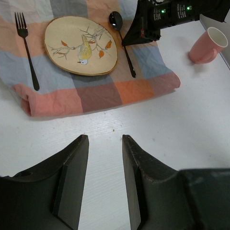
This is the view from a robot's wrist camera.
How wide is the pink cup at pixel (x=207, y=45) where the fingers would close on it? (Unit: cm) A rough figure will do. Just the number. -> 8
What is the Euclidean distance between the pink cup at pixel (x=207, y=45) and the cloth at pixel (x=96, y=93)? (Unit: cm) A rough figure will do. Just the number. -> 40
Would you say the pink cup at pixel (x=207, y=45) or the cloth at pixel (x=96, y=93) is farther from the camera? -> pink cup
